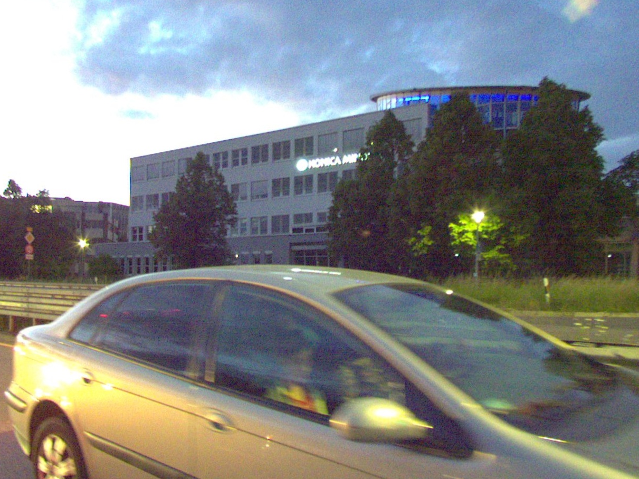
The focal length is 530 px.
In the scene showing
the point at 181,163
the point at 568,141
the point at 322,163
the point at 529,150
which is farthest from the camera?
the point at 181,163

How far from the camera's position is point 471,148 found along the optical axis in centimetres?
3089

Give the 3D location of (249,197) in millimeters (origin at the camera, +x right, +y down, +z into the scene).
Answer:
(-7461, -4291, 54988)

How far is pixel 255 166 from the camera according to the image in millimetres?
55092

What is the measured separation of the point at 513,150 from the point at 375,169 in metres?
8.00

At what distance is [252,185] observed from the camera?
54990 millimetres

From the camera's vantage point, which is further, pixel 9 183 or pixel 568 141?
pixel 9 183

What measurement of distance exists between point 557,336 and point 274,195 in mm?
52614

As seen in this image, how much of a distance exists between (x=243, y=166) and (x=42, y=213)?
936 inches

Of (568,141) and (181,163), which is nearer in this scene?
(568,141)

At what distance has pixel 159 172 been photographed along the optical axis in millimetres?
61388

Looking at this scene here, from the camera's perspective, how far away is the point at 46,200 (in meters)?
50.0

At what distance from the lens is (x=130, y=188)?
63.5 metres

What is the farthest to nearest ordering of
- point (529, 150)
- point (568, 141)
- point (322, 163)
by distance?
point (322, 163), point (529, 150), point (568, 141)

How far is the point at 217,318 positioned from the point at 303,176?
161 feet

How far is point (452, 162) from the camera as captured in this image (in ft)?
99.3

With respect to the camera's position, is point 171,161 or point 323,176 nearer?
point 323,176

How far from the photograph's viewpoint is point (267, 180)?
177ft

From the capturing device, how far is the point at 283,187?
53118 millimetres

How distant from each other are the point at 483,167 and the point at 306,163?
24978 mm

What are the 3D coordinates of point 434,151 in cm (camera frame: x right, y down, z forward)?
(621, -472, 3095)

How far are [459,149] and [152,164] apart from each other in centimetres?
4202

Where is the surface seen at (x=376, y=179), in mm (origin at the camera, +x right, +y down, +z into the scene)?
(3554, -3758, 35544)
